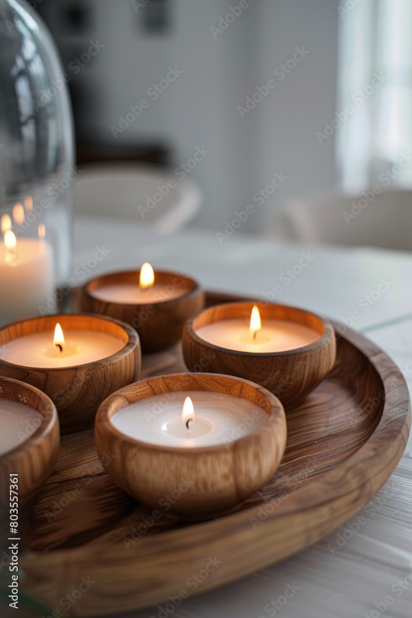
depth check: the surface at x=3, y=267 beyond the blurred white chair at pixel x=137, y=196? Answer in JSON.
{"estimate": false}

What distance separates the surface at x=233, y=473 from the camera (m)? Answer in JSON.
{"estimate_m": 1.45}

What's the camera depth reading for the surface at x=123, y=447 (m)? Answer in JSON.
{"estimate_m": 1.46}

